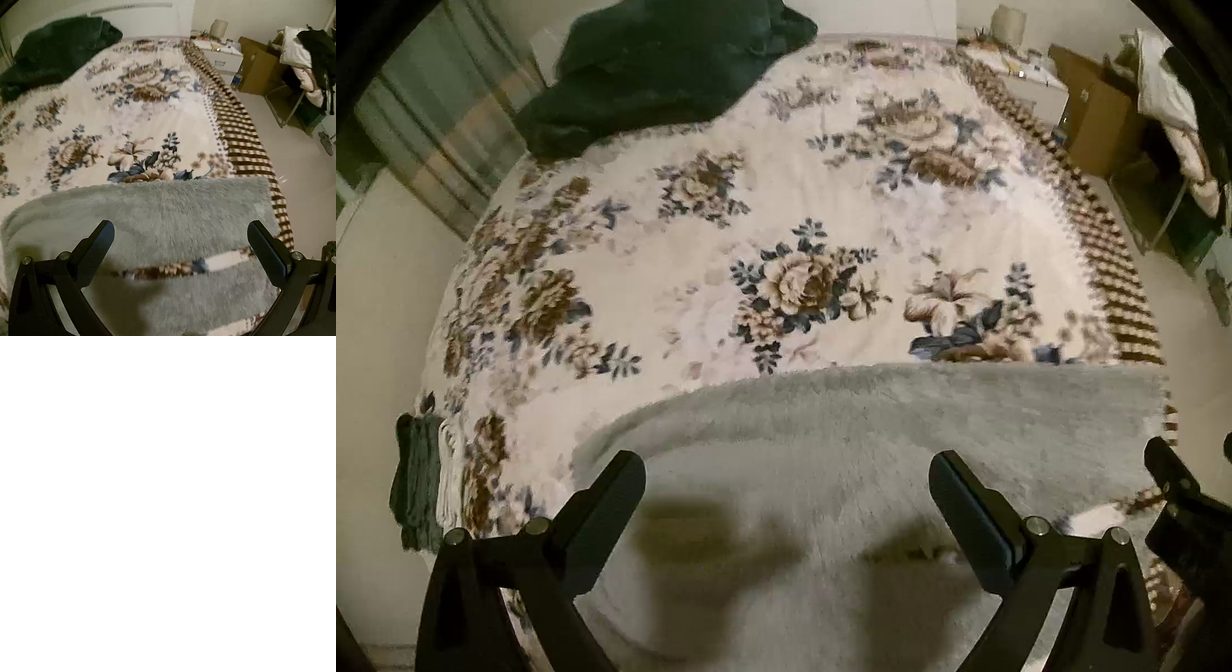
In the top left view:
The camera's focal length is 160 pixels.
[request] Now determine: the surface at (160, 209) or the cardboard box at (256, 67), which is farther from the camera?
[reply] That's the cardboard box at (256, 67).
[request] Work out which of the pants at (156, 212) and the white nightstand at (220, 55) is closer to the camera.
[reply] The pants is the nearer one.
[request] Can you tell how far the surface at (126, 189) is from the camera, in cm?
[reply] Roughly 32.3 centimeters from the viewpoint.
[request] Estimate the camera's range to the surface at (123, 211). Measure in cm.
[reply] 30.1 centimeters, roughly.
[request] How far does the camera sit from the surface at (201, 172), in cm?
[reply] The camera is 34.7 centimeters from the surface at (201, 172).
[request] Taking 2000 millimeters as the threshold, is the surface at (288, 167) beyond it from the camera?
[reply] nope
